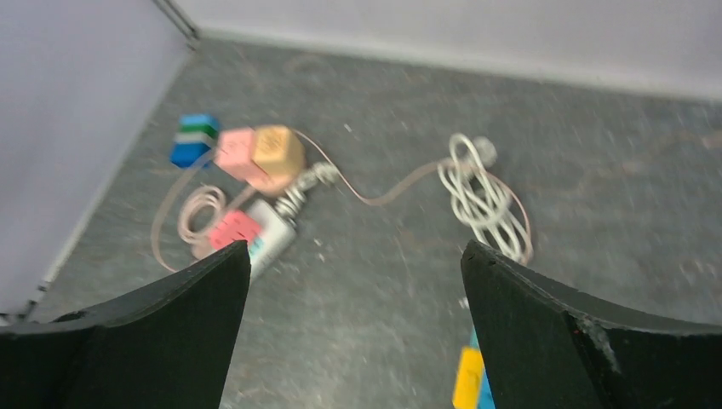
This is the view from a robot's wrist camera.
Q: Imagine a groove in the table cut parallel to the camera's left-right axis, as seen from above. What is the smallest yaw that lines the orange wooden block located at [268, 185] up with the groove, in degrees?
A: roughly 0°
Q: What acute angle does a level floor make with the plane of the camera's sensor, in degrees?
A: roughly 27°
